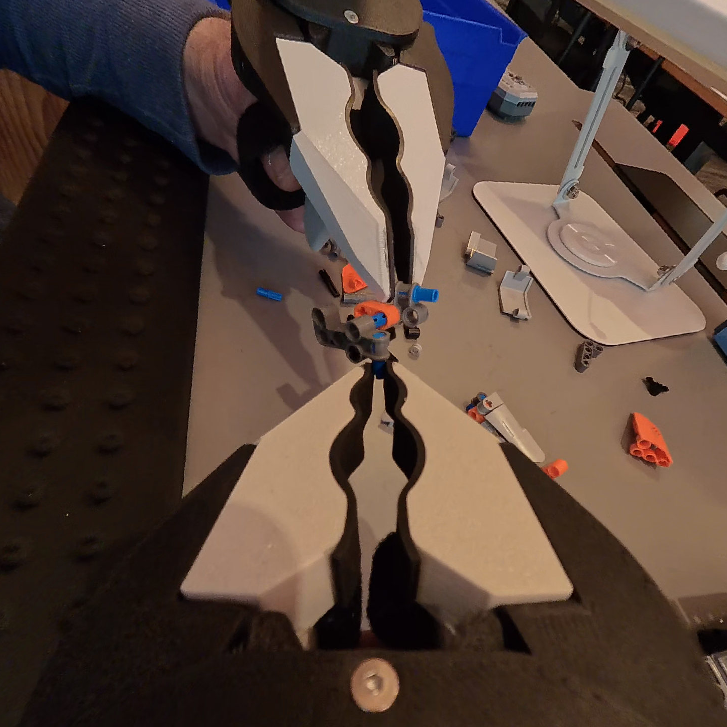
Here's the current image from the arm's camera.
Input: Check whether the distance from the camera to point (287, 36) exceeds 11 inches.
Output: No
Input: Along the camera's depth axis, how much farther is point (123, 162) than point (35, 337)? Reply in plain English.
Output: by 3.9 inches
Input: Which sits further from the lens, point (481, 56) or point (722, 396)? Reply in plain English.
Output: Point (481, 56) is deeper.
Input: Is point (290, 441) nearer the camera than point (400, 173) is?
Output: Yes
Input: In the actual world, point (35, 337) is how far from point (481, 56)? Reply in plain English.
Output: Estimated: 18.4 inches.
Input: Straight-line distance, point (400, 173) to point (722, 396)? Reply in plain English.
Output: ~13.1 inches
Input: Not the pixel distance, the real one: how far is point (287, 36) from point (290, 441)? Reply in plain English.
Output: About 6.2 inches.
